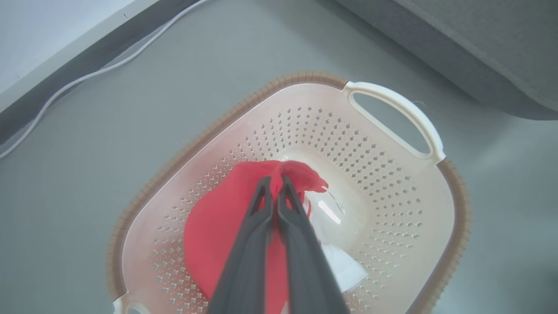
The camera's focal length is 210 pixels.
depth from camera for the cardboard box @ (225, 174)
no cardboard box in this image
depth from camera for the basket @ (392, 209)
about 24.9 centimeters
Range to the spot at pixel (112, 105)?
about 41.0 centimeters
